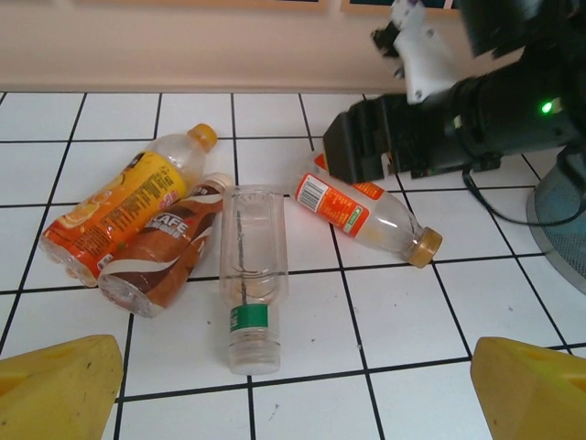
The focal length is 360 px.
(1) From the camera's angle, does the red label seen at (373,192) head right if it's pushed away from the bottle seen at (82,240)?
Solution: Yes.
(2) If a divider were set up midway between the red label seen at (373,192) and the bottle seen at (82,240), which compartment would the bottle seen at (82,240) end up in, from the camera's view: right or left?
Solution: Left.
